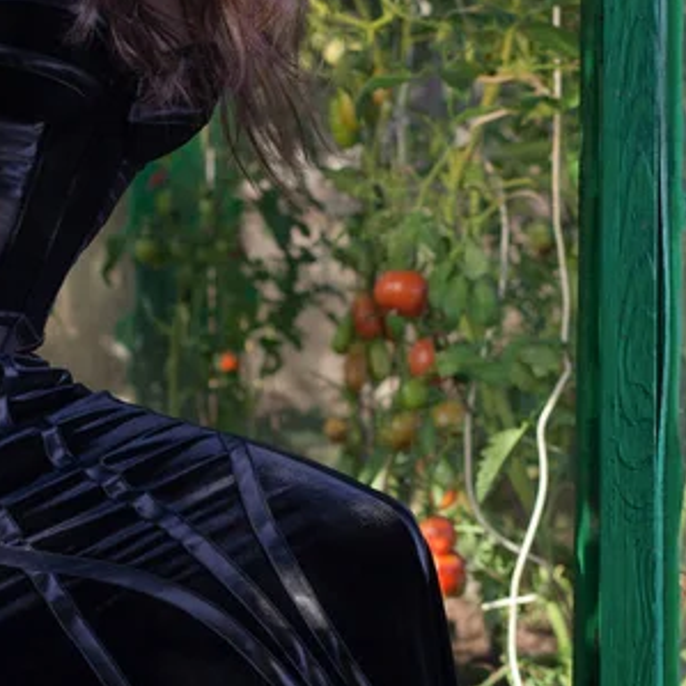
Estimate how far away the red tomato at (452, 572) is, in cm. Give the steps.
Endpoints: (445, 553), (456, 597)
True size ≈ 7.2 cm
Size in the image = √((456 - 445)² + (597 - 553)²) = 45 px
Focal length ≈ 2380 px
Distance = focal length · true size / size in the image = 2380 · 7.2 / 45 = 380.8 cm
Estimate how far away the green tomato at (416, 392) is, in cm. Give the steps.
Endpoints: (398, 394), (432, 394)
True size ≈ 5.7 cm
Size in the image = 432 - 398 = 34 px
Distance = focal length · true size / size in the image = 2380 · 5.7 / 34 = 399.0 cm
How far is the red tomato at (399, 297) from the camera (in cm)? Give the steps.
Endpoints: (372, 294), (427, 294)
True size ≈ 9.1 cm
Size in the image = 427 - 372 = 55 px
Distance = focal length · true size / size in the image = 2380 · 9.1 / 55 = 393.8 cm
